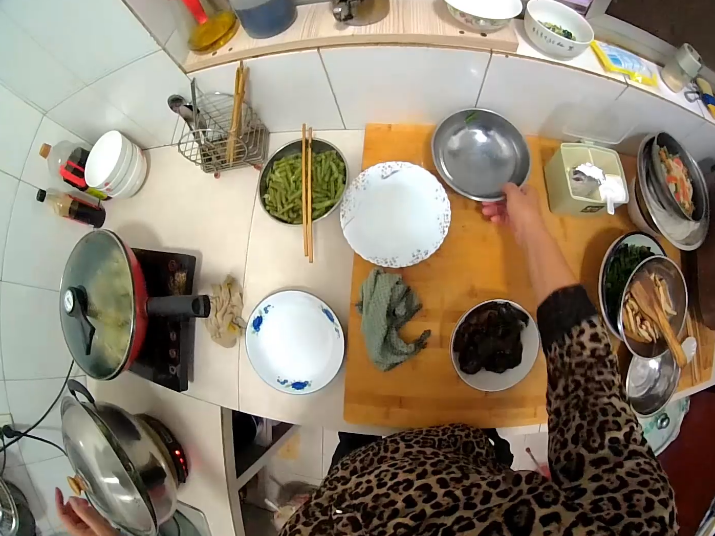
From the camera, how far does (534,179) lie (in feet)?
1.686

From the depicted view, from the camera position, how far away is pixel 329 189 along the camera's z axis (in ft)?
1.791

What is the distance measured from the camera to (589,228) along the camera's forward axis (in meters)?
0.493

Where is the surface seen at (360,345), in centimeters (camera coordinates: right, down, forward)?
(0.4, 13.2, 52.3)

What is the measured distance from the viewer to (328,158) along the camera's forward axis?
547 millimetres

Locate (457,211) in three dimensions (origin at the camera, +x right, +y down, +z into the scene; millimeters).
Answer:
(178, -100, 536)

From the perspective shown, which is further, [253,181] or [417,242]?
[253,181]

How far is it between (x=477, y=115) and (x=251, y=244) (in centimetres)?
49.3

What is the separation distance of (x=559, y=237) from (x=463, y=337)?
275 mm

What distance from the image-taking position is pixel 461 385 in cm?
48.8

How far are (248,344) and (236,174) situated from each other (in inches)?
14.11

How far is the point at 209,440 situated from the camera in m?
0.569

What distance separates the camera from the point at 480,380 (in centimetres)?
46.0

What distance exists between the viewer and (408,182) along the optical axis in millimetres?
533

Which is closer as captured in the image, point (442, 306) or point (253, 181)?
point (442, 306)

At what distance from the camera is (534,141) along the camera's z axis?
50.5 cm

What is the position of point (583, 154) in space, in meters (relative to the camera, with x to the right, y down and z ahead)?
(0.403, -0.197, 0.428)

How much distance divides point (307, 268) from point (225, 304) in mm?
181

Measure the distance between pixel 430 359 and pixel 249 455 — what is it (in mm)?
696

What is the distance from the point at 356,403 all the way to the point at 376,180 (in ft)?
1.296
